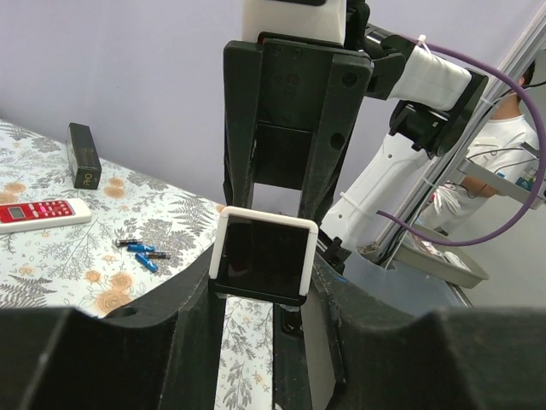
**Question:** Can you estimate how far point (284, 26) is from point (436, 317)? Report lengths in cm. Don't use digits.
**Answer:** eighteen centimetres

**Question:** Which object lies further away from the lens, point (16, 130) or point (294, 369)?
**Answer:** point (16, 130)

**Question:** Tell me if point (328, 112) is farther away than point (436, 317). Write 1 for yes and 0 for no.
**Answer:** 1

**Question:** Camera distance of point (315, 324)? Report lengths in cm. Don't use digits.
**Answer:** nine centimetres

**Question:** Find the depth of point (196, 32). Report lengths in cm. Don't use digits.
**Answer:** sixty-seven centimetres

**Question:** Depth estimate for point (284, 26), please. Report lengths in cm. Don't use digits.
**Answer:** eighteen centimetres

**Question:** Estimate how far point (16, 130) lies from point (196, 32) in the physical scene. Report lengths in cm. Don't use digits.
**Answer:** forty-three centimetres

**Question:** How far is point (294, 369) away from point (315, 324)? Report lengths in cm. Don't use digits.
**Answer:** forty-four centimetres

